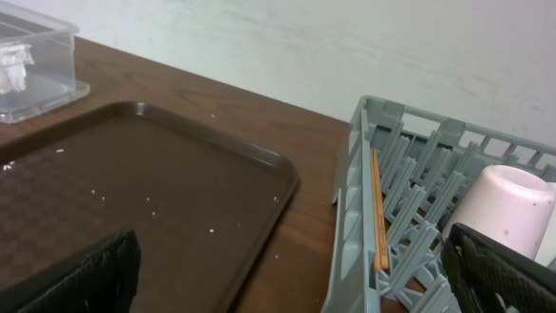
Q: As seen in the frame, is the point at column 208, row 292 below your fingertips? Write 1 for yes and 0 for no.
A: 1
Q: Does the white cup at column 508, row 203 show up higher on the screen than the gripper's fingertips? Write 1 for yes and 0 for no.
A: 1
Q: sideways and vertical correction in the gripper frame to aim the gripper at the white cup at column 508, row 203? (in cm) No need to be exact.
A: right: 19 cm / down: 8 cm
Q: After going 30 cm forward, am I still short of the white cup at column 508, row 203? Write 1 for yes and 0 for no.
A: 0
